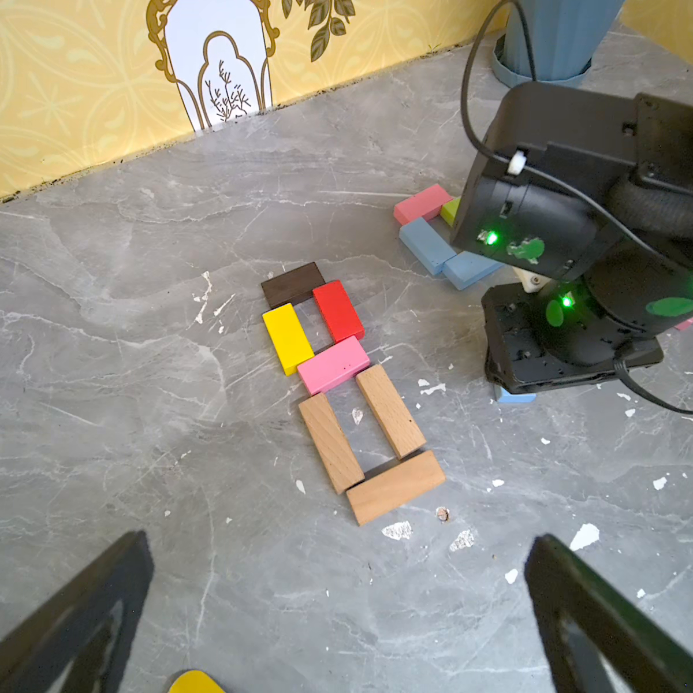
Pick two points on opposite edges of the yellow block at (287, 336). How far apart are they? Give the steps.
True size ≈ 5.8 cm
Edges: (275, 308), (299, 364)
Apparent size = √((299 − 275)² + (364 − 308)²) = 61 px
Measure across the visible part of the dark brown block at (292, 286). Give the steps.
True size ≈ 6.0 cm
Edges: (265, 298), (322, 275)
Apparent size = √((322 − 265)² + (298 − 275)²) = 61 px
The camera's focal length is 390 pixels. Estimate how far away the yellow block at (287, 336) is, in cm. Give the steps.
Distance from the camera = focal length × true size / apparent size = 390 × 5.8 / 61 = 37.1 cm
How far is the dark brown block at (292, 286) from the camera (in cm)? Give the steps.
Distance from the camera = focal length × true size / apparent size = 390 × 6.0 / 61 = 38.4 cm
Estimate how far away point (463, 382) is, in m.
0.345
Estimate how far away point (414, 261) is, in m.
0.409
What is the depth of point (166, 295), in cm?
40.3
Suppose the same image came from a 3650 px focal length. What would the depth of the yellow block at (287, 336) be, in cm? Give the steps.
Distance from the camera = focal length × true size / apparent size = 3650 × 5.8 / 61 = 347.0 cm
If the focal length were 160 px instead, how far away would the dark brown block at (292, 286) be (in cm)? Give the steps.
Distance from the camera = focal length × true size / apparent size = 160 × 6.0 / 61 = 15.7 cm
